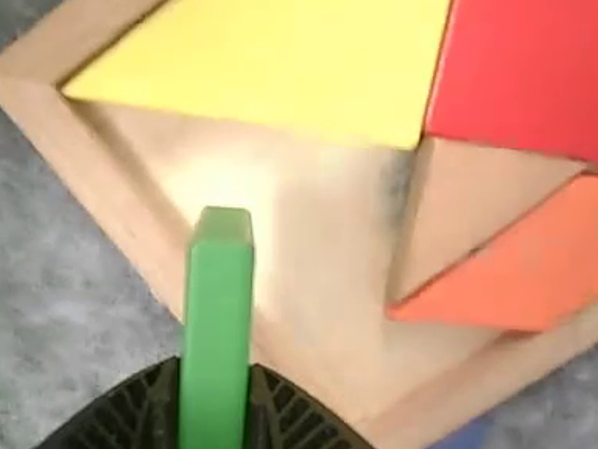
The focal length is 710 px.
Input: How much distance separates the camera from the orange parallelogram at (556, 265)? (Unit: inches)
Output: Estimated at 6.1 inches.
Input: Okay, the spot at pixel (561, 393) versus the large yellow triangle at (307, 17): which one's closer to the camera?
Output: I'd say the large yellow triangle at (307, 17).
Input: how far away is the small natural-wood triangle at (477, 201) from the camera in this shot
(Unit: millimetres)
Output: 150 millimetres.
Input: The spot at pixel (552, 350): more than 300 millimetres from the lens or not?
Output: No.
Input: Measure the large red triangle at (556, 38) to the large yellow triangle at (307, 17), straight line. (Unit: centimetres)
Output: About 4.8 centimetres apart.
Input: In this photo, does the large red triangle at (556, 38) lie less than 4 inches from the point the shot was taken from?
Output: No.
